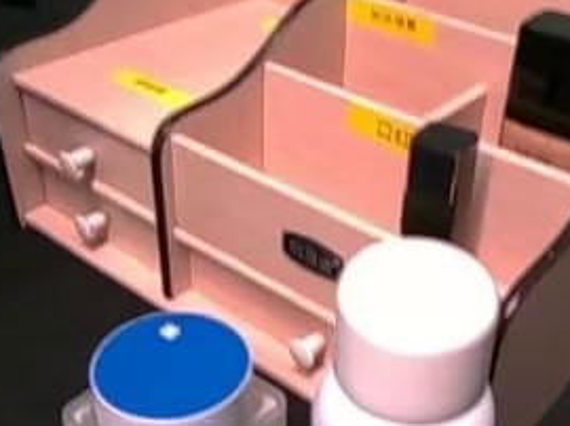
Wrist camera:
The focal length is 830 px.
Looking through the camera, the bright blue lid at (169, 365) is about 27.6 centimetres away.
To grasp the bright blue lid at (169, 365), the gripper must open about 5.2 centimetres.
